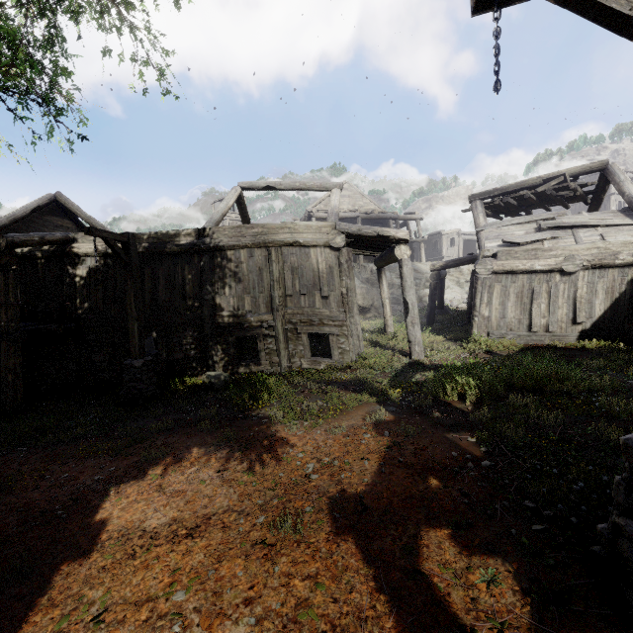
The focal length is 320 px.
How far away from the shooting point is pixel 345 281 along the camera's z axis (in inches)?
414

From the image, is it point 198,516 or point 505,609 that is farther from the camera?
point 198,516

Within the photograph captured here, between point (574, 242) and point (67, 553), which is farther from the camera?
point (574, 242)

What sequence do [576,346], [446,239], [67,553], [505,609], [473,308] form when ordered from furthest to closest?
[446,239], [473,308], [576,346], [67,553], [505,609]

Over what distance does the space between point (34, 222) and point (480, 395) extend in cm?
1942

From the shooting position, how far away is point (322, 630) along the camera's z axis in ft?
8.07

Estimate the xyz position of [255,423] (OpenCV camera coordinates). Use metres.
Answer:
(-1.28, 2.26, 6.66)

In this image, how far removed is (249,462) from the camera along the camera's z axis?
200 inches

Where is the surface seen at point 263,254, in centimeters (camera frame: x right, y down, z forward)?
(-180, -210, 1074)

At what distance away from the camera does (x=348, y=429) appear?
5.93 metres

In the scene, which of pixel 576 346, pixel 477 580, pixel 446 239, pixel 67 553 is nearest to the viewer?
pixel 477 580

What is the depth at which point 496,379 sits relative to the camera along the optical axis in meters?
7.15

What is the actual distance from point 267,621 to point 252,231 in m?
9.92

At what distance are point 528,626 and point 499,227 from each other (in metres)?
12.9

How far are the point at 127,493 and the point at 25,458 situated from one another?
129 inches

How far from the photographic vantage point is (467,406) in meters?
6.43

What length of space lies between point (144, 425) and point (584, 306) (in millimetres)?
13103

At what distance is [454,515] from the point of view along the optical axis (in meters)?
3.51

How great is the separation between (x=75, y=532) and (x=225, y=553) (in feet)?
6.89

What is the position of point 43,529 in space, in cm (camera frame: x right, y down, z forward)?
(-346, 270, 401)

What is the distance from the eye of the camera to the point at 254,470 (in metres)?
4.89

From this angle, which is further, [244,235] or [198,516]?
[244,235]

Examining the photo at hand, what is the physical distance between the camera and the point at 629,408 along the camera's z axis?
5.39m
